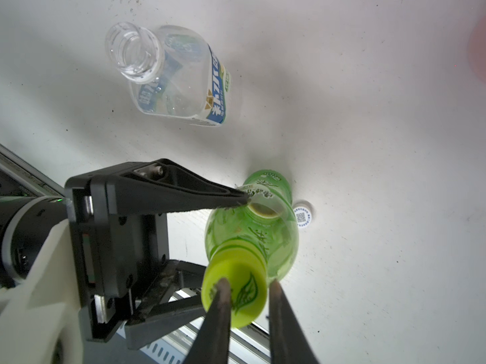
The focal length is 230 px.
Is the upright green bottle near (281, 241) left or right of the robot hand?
right

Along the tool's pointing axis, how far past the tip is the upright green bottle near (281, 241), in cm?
4.8

